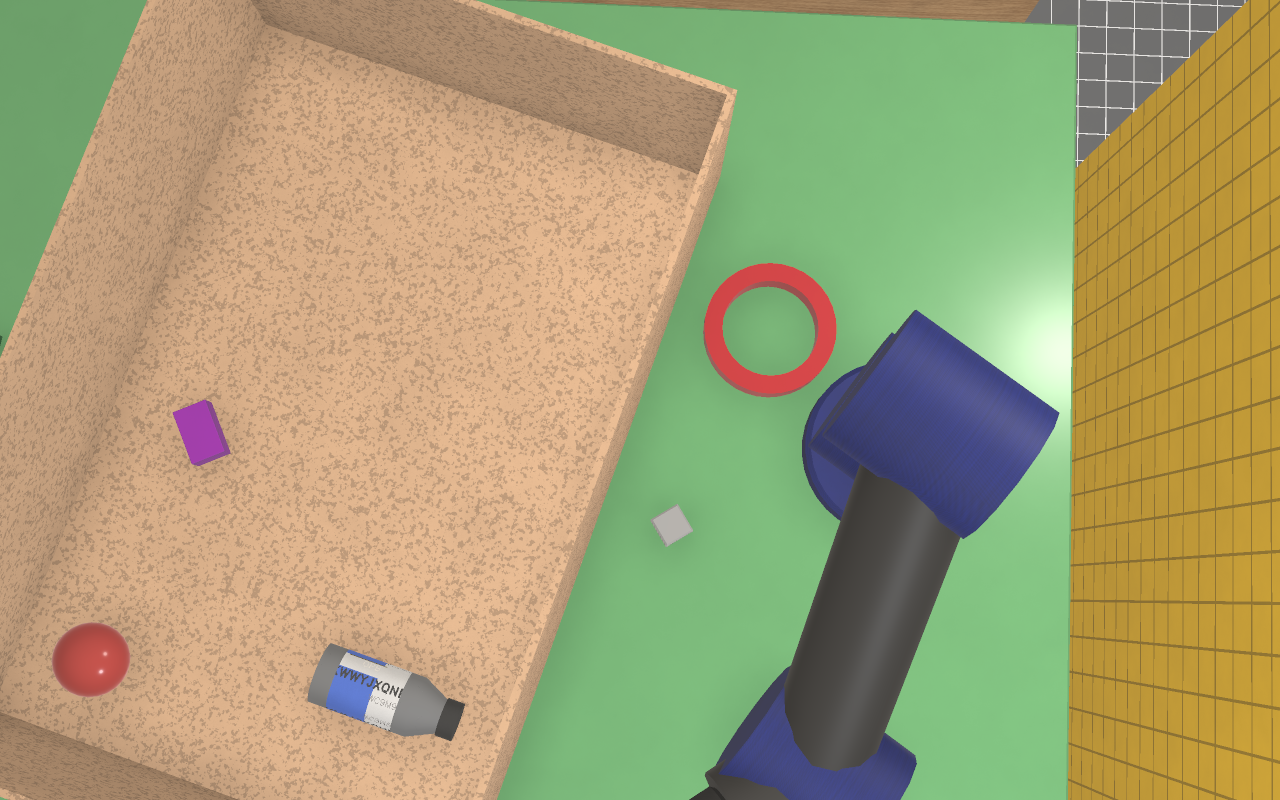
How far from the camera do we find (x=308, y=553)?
1238mm

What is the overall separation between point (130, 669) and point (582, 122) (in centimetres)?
55.9

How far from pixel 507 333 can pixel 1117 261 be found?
26.49 inches

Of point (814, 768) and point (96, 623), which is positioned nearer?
point (814, 768)

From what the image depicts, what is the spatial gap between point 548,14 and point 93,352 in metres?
0.455

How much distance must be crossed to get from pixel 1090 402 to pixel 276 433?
2.832 feet

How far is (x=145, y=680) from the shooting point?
48.27 inches

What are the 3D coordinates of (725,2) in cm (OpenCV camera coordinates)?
(8.3, -38.5, 151.6)

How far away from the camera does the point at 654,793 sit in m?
1.219

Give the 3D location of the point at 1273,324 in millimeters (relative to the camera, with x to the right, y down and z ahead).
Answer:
(475, -57, 1175)

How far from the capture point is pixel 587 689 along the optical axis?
1.229 m

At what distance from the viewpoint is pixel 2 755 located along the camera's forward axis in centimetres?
108.9

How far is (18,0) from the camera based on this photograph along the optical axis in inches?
51.07

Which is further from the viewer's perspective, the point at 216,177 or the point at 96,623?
the point at 216,177

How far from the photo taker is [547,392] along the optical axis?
1255 mm

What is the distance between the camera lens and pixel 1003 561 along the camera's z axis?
1241 millimetres

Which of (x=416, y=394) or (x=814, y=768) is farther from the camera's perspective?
(x=416, y=394)
